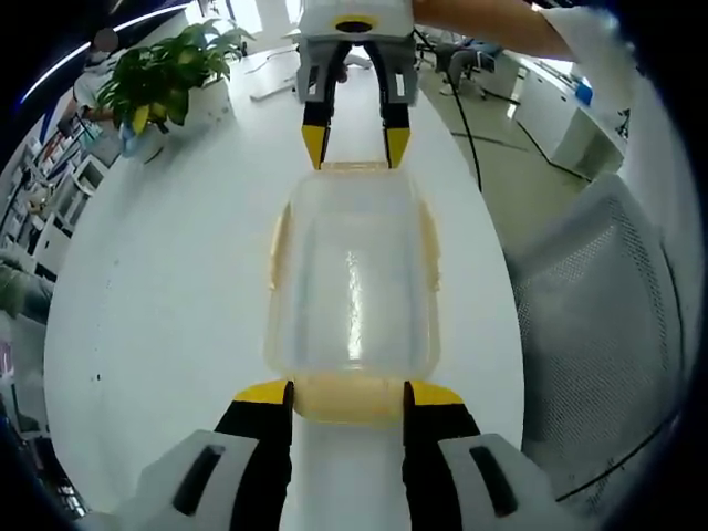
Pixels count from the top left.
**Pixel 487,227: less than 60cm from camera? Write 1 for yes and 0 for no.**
1

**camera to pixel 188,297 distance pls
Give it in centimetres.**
roughly 23.2cm

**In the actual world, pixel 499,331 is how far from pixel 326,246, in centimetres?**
roughly 19.7cm

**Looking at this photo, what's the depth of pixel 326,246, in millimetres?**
roughly 233mm

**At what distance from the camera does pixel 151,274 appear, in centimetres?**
roughly 25.0cm

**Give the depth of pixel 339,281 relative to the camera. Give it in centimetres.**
roughly 21.1cm

